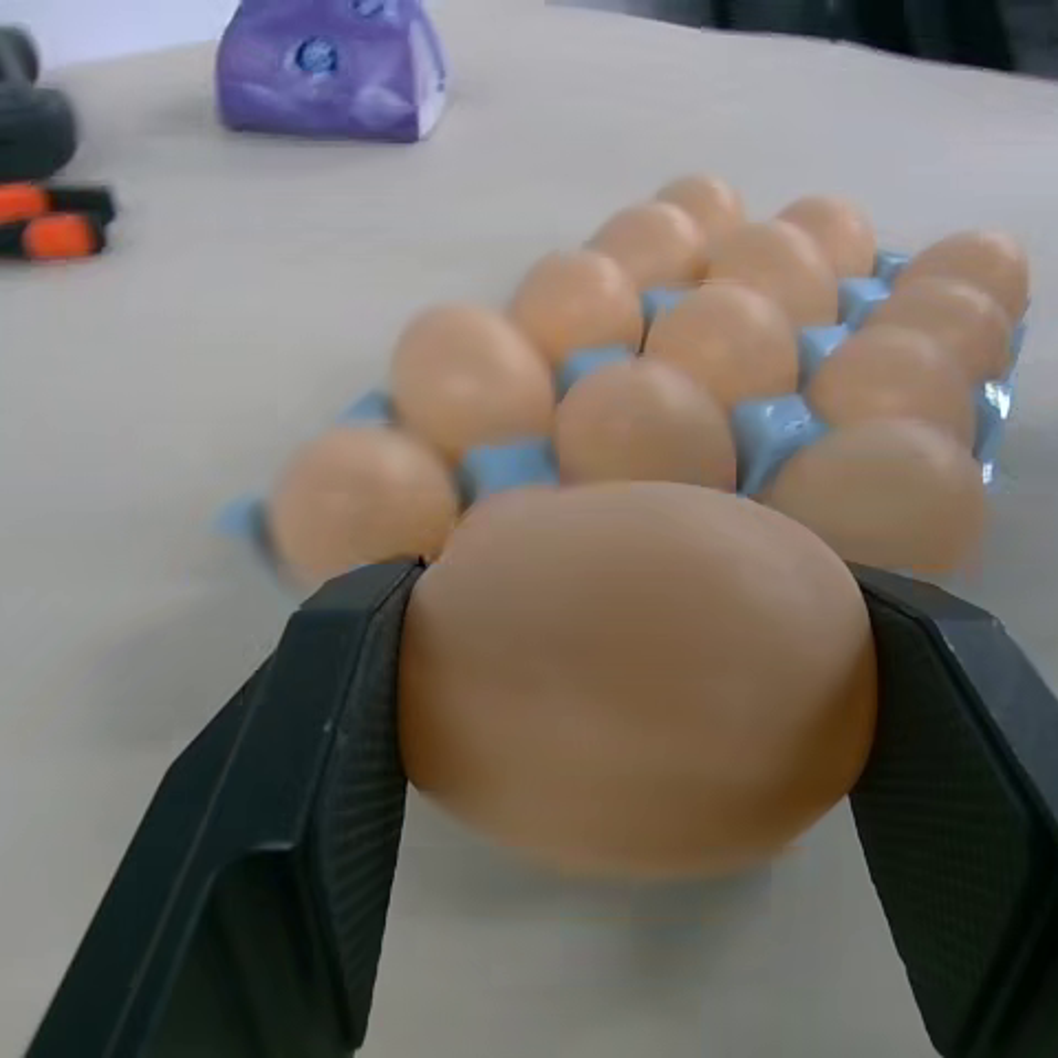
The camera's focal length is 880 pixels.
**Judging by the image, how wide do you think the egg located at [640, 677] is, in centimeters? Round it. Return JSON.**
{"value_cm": 5}

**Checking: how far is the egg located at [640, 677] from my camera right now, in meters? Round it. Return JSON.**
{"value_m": 0.08}

